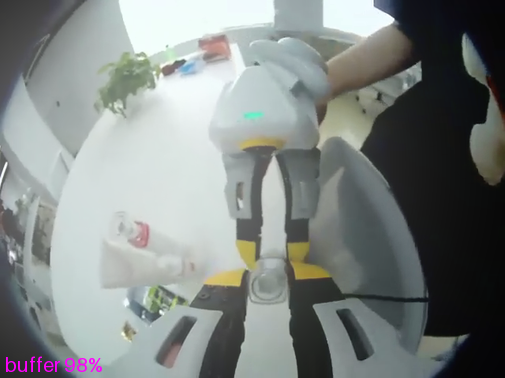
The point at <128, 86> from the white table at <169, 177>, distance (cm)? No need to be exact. 56cm
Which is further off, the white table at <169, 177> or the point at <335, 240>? the white table at <169, 177>
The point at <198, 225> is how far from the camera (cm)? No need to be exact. 33cm
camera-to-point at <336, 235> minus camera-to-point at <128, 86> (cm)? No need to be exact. -19cm
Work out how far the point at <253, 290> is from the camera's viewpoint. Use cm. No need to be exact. 10cm
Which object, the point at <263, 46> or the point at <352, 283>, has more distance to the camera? the point at <352, 283>
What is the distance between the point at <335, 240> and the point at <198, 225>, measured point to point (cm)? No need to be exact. 28cm
